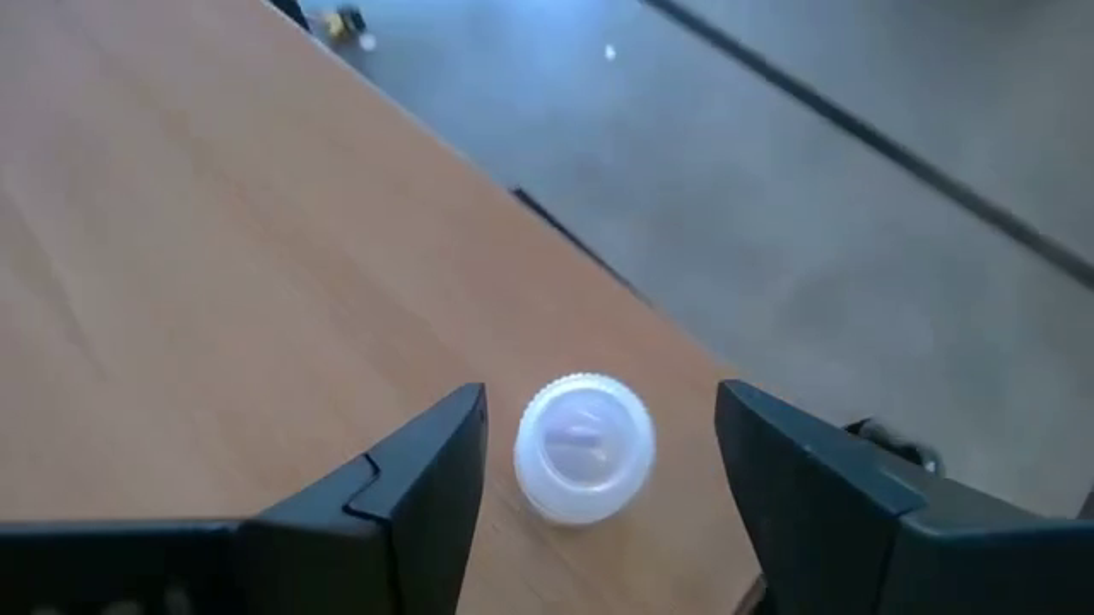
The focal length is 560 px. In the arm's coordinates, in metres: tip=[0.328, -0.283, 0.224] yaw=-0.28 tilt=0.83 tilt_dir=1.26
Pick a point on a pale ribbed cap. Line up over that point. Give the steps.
Pale ribbed cap: pixel (583, 448)
Going straight down, the gripper lands at: (599, 433)
Error right in the image ≈ -0.003 m
Error up in the image ≈ -0.004 m
Image right, in the arm's axes = (cos(yaw), sin(yaw)) = (cos(-0.28), sin(-0.28)) = (0.961, -0.276)
Image up, in the arm's axes = (-sin(yaw), cos(yaw)) = (0.276, 0.961)
Move = error right * image right + error up * image up = -0.003 * (0.961, -0.276) + (-0.004) * (0.276, 0.961) = (-0.004, -0.003) m
Goal = tip + move = (0.328, -0.283) + (-0.004, -0.003) = (0.324, -0.286) m
Length of the move = sqrt((-0.004)^2 + (-0.003)^2) = 0.005 m
Lined up already (within 0.02 m)? 0.005 < 0.02, so yes
